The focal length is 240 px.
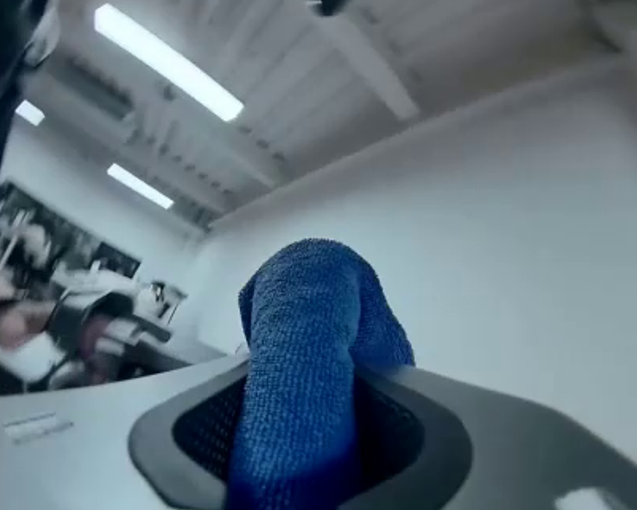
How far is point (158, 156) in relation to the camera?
2970 millimetres

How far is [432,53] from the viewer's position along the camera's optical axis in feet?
3.851

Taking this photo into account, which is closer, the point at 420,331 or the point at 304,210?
the point at 420,331

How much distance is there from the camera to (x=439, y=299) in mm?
910

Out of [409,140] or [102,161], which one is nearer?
[409,140]

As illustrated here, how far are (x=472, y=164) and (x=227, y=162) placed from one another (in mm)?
2744

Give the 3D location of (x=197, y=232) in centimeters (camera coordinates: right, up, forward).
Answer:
(-233.5, 41.4, 430.7)

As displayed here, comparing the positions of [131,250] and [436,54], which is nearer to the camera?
[436,54]

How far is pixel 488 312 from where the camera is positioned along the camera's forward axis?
754mm

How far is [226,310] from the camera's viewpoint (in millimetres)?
2144

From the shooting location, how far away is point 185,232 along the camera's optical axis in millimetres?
4276

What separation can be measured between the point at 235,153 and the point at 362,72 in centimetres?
155.3

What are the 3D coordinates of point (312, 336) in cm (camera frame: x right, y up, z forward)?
(-0.2, -2.8, 8.1)

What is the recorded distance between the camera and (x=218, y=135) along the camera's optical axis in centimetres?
213.9

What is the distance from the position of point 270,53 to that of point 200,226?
3559 mm

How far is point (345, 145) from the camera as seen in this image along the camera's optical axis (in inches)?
78.03

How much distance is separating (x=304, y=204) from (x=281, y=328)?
6.703ft
